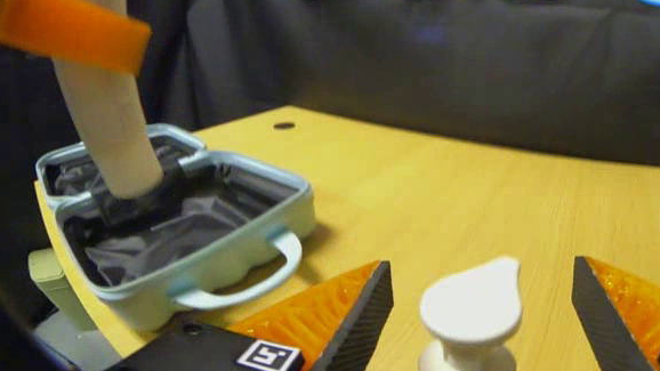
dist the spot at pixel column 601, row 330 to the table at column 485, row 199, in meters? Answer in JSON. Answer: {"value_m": 0.453}
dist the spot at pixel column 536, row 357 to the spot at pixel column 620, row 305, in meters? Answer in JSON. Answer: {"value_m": 0.225}
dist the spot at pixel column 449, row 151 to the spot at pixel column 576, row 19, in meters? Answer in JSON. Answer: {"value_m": 0.389}
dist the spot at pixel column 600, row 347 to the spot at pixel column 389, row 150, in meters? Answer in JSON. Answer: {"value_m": 0.653}
